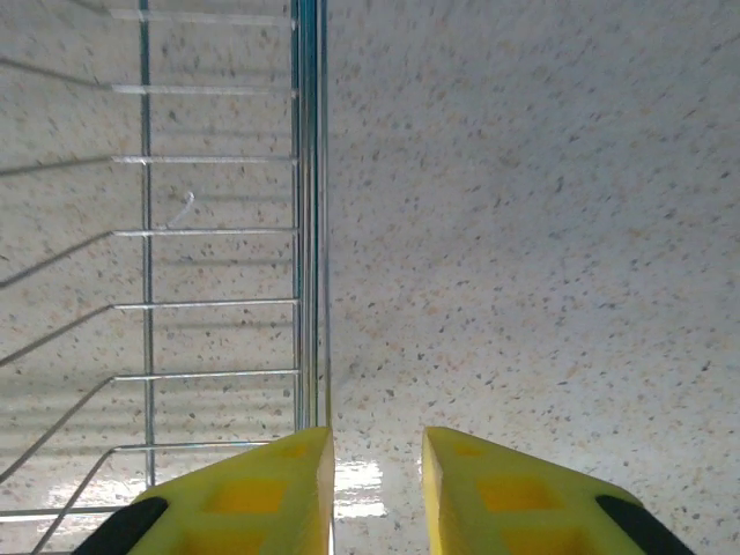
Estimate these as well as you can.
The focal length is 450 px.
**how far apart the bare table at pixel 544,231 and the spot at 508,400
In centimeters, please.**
8.5 centimetres

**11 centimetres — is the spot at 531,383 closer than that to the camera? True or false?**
false

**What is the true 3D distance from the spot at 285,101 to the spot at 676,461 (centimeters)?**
26.6 centimetres

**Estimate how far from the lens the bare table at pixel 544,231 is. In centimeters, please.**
22.3 centimetres

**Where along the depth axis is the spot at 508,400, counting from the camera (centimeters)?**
22.4 centimetres

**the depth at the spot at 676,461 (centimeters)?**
22.8 centimetres

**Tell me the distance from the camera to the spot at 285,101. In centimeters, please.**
21.7 centimetres

